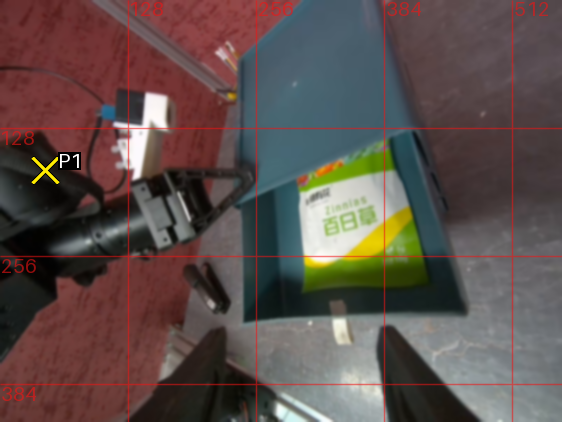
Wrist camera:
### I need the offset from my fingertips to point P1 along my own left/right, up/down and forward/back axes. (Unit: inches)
8.3 inches to the left, 1.0 inches up, 4.8 inches forward.

